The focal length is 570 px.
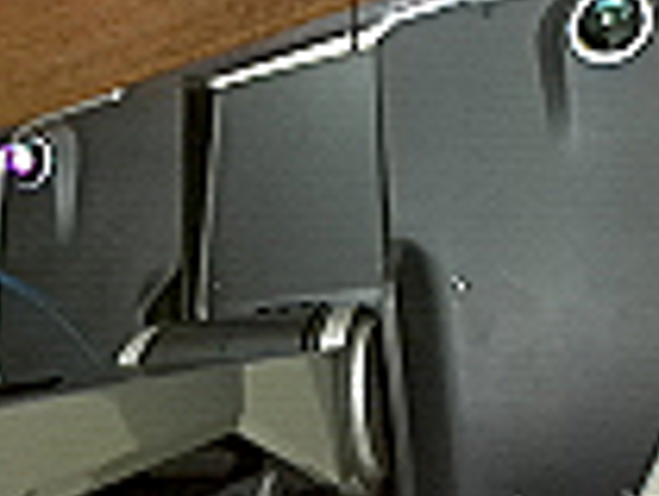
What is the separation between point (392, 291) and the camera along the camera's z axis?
0.398m

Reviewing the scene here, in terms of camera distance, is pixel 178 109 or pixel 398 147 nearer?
pixel 398 147

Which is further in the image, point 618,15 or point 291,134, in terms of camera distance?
point 291,134

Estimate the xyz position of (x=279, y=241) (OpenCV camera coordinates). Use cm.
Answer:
(-4.3, -0.5, 50.3)

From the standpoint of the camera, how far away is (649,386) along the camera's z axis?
351 mm

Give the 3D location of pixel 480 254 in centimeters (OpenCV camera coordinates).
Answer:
(10.9, 0.5, 40.4)

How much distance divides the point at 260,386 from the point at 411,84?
0.283 meters

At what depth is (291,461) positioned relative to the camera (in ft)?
0.965

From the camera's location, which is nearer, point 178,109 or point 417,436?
point 417,436

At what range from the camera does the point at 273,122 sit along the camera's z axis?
540mm

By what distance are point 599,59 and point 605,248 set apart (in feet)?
0.443

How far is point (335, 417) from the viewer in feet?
1.060

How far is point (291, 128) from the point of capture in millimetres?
530

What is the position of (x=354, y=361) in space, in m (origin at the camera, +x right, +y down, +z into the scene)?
(0.015, 0.068, 0.337)

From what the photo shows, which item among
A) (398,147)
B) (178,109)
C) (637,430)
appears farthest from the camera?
(178,109)

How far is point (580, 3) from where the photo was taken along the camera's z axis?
405 millimetres

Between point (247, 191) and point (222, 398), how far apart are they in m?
0.309

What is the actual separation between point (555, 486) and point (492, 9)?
0.352 metres

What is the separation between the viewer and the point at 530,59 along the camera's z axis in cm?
41.9

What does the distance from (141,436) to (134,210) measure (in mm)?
375

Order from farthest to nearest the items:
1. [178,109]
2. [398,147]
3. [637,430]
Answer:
[178,109] > [398,147] > [637,430]

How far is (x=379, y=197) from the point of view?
46.9 centimetres

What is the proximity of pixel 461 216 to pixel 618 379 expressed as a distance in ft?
0.504
